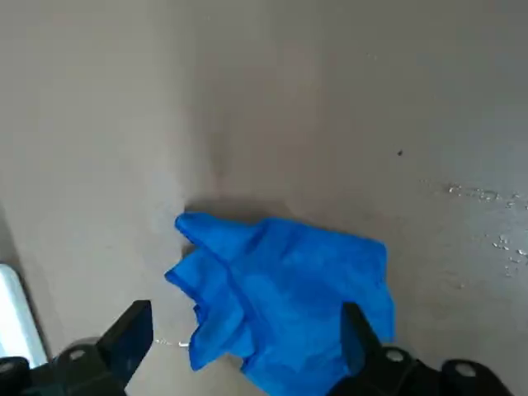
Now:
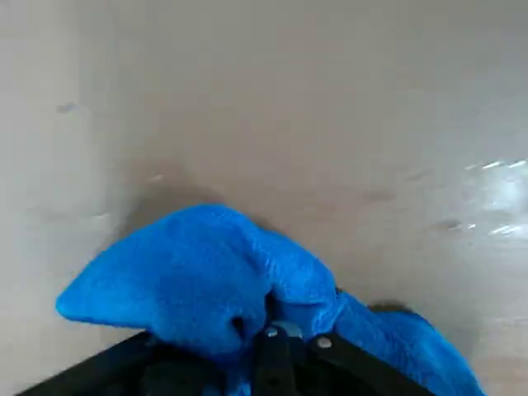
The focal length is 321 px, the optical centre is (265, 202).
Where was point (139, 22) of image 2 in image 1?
[449, 104]
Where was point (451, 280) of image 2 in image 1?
out of view
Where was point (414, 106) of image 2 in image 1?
out of view
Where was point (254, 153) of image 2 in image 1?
[508, 175]
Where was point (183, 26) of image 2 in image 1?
[475, 104]
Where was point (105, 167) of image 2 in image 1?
[414, 190]
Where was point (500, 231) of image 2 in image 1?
out of view
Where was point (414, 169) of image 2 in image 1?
out of view
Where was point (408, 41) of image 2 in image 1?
out of view
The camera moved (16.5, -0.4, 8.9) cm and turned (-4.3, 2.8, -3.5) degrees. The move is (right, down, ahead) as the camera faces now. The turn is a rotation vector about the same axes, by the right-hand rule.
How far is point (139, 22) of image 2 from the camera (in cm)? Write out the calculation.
In image 1: (449, 104)
Lens distortion: small
With the camera's turn undone = (449, 104) rotated by (4.3, -2.8, 3.5) degrees = (439, 91)
Shift in x = 439 - 139 = 300 px
Pixels from centre = 439 - 265 = 174 px
Depth = (focal length × move right - pixels from centre × move ahead) / shift = (321 × 16.5 - 174 × 8.9) / 300 = (5296.5 - 1548.6) / 300 = 3747.9 / 300 = 12.5 cm
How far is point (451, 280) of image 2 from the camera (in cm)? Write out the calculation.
In image 1: out of view, so can't triangulate
Estimated depth ≈ 16.1 cm
